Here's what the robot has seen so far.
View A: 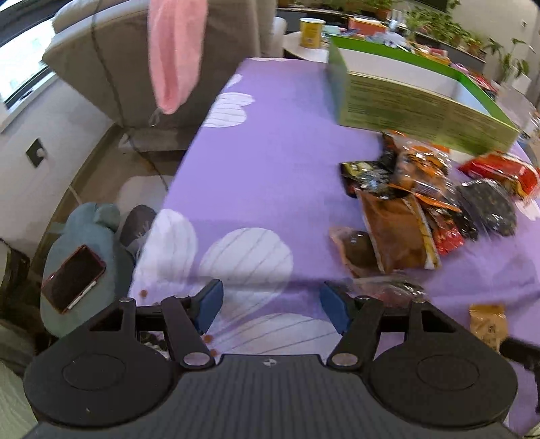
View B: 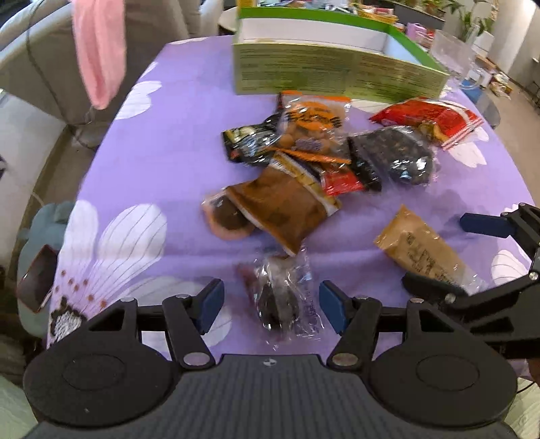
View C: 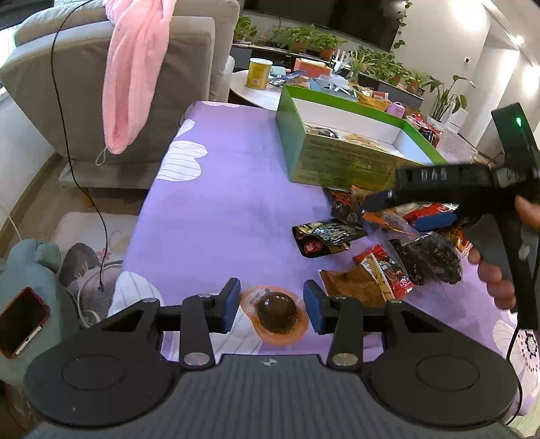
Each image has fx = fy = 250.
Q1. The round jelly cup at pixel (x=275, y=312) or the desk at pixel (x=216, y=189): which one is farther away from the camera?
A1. The desk.

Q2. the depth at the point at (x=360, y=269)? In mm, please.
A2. 210mm.

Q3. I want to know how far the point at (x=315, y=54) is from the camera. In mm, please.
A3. 2041mm.

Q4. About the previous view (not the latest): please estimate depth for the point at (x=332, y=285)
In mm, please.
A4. 127mm.

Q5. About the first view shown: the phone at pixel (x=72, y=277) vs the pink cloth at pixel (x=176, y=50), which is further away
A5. The phone.

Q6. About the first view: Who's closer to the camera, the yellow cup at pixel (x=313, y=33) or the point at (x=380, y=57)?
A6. The point at (x=380, y=57).

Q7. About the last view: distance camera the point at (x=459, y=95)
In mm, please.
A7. 2357mm.

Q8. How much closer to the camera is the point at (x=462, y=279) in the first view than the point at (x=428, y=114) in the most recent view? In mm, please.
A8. 2375mm.

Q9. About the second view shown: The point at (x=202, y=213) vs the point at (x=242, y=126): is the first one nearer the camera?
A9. Yes.

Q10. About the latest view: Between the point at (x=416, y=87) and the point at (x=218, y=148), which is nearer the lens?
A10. The point at (x=218, y=148).

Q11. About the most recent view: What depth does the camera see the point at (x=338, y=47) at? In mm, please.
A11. 2013mm.

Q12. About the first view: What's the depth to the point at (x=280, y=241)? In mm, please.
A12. 185mm.

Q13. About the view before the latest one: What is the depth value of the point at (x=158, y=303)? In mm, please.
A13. 157mm.

